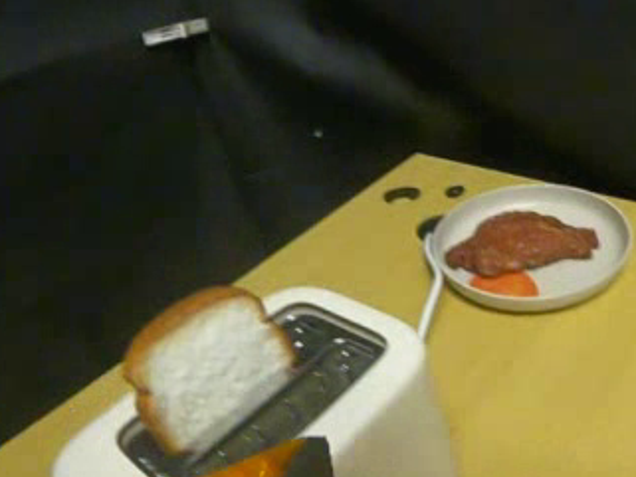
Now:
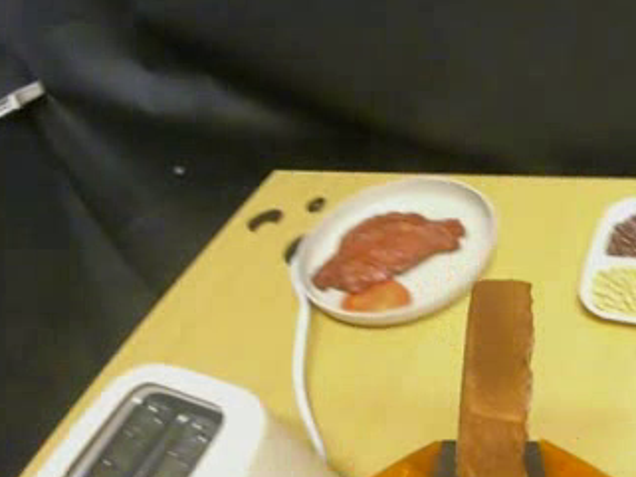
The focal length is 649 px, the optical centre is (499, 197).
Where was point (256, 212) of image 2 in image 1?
[393, 186]
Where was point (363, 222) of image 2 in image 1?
[503, 215]
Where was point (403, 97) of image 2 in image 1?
[562, 109]
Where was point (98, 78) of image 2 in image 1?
[265, 28]
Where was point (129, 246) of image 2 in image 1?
[253, 191]
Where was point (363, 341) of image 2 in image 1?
[484, 320]
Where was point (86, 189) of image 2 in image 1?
[221, 133]
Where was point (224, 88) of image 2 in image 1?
[386, 65]
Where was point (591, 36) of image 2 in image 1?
out of view
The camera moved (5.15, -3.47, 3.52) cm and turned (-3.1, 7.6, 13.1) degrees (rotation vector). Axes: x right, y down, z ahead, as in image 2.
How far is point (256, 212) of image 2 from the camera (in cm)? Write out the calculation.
Match in image 1: (393, 186)
Lens distortion: too large to triangulate
Depth: about 78.8 cm
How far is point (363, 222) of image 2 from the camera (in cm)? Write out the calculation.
Match in image 1: (503, 215)
Lens distortion: small
With the camera's turn undone = (503, 215) rotated by (3.1, -7.6, -13.1) degrees = (417, 189)
Parallax in x = 417 - 363 = 54 px
Pixels from centre = 417 - 499 = -82 px
Depth = (focal length * move right - pixels from centre * move ahead) / parallax = (649 * 5.15 - (-82) * 3.52) / 54 = (3342.35 - (-288.64)) / 54 = 3630.99 / 54 = 67.2 cm
